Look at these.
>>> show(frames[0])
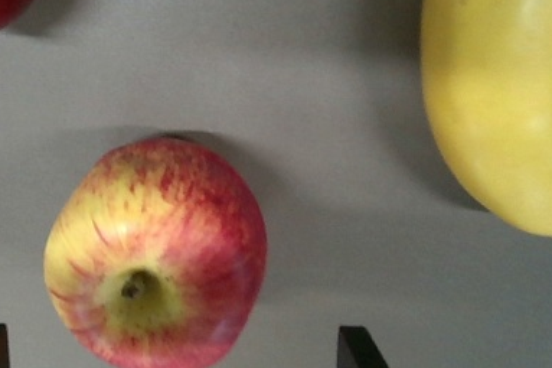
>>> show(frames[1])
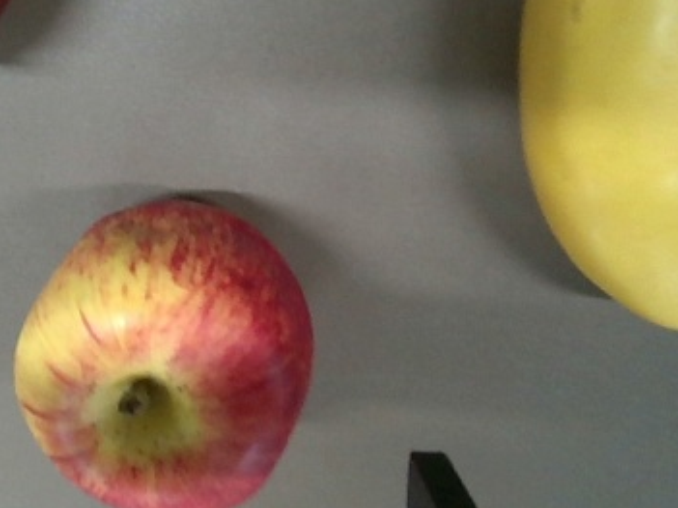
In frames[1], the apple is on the left.
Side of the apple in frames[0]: left.
